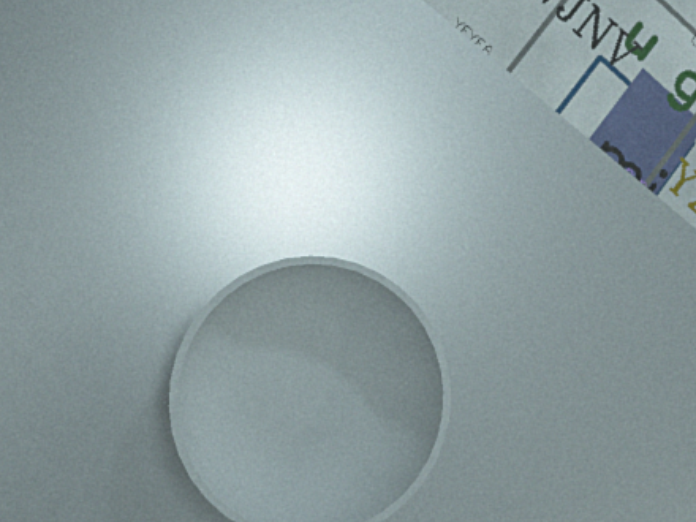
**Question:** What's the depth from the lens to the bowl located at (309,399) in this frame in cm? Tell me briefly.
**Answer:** Looks like 28 cm.

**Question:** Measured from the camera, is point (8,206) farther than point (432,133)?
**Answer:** no

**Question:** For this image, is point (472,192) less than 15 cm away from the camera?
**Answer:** no

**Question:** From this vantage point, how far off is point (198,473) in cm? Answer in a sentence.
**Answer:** The camera is 25 cm from point (198,473).

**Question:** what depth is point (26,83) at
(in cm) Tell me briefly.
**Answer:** Roughly 27 cm.

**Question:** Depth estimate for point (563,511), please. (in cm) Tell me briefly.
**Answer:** Depth: 30 cm.

